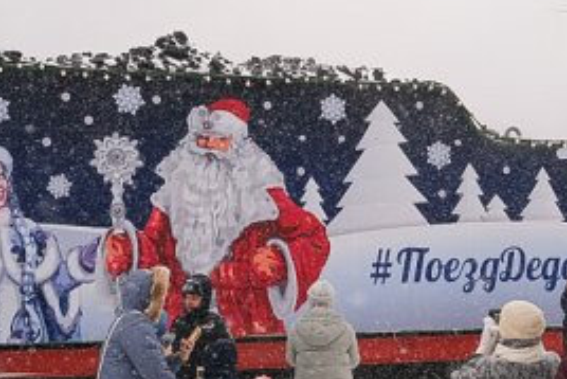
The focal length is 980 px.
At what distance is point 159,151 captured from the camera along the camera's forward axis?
8.08 metres

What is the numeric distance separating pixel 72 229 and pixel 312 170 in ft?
7.00

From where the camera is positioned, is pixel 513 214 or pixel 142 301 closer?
pixel 142 301

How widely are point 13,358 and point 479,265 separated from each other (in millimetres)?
4204

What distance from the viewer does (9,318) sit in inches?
295

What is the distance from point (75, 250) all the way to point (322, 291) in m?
2.23

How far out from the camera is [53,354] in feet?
24.8

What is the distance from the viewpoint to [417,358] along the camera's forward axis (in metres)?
8.70

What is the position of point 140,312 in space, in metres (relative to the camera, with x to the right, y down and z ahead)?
(-0.76, 0.65, 5.17)

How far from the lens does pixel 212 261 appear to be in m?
8.18

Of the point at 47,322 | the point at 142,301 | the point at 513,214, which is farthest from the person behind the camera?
the point at 513,214

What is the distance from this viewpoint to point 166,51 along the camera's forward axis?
27.8ft

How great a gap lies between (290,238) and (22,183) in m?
2.29

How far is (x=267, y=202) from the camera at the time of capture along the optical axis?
8.36m

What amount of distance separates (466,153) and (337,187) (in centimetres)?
132

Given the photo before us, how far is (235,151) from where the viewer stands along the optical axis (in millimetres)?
8332

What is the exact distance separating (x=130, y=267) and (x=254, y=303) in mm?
1129

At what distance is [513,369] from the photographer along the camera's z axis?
434cm

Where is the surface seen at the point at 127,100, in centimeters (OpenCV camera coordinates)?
(-127, -73, 802)

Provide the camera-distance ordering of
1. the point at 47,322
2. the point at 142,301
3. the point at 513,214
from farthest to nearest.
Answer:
the point at 513,214
the point at 47,322
the point at 142,301

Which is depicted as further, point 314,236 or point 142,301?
point 314,236

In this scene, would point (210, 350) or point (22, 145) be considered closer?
point (210, 350)

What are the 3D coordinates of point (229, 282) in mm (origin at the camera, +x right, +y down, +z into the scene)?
(-454, 782, 8209)
